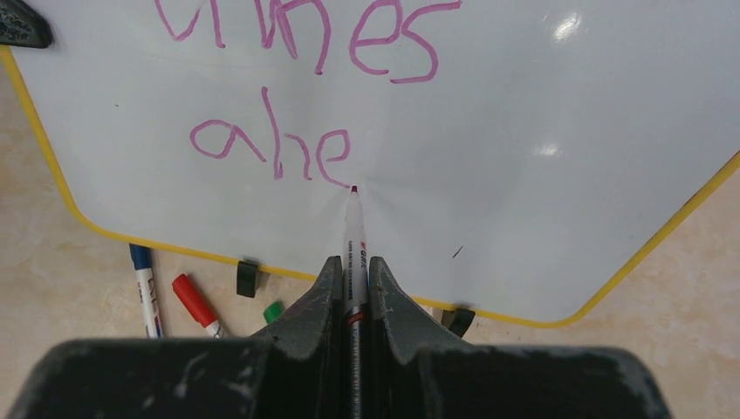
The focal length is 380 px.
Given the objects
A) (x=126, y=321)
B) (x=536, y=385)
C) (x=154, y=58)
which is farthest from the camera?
(x=126, y=321)

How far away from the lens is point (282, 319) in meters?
0.08

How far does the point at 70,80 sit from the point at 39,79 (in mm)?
14

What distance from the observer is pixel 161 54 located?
0.17 meters

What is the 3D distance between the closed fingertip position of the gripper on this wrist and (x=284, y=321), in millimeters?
70

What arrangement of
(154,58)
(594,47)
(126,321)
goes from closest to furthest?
(594,47), (154,58), (126,321)

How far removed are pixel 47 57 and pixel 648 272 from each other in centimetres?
41.5

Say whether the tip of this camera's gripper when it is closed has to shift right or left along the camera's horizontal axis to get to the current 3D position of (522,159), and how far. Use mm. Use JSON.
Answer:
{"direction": "right", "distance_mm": 80}

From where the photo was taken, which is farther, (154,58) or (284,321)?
(154,58)

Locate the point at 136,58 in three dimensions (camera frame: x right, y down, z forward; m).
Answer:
(-0.110, -0.072, 0.175)

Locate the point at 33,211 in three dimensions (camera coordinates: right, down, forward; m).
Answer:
(-0.250, 0.000, 0.277)

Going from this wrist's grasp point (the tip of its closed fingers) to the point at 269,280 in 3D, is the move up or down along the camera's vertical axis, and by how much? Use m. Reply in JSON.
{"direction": "down", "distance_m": 0.031}

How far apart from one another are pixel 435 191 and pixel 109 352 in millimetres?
186

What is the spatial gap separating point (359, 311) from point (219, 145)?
0.14m

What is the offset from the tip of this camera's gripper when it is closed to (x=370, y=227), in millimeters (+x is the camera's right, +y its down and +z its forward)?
(4, -11, 79)

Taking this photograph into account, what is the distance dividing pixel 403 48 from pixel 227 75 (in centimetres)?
8.3

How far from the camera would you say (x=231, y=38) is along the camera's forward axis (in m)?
0.17

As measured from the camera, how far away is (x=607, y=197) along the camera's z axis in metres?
0.20

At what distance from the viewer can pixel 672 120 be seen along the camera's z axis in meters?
0.17

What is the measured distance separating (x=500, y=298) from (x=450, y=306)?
3.5 centimetres

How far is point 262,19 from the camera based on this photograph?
159mm

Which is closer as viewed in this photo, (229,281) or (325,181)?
(325,181)

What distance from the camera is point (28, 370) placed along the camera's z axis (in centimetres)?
26.9

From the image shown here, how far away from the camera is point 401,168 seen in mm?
200

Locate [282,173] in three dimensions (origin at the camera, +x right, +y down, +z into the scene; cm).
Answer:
(-4.9, -2.1, 20.8)

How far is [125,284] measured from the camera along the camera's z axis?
277 mm

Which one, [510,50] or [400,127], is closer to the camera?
[510,50]
